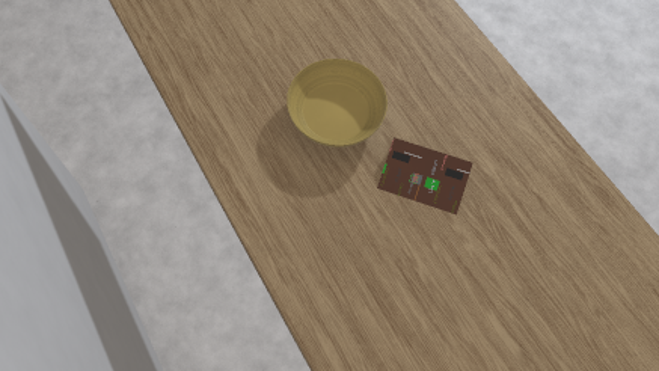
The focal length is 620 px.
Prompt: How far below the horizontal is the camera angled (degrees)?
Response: 67

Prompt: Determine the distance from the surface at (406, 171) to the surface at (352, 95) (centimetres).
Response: 16.5

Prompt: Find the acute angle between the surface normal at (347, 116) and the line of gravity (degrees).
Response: 0

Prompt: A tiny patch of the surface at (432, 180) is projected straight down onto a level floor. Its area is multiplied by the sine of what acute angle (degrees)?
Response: 68

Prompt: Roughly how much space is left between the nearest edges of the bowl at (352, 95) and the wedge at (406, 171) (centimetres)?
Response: 2.8

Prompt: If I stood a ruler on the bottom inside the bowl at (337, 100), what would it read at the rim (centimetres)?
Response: 3.7

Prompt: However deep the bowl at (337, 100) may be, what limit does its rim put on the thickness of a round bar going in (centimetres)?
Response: 16.2

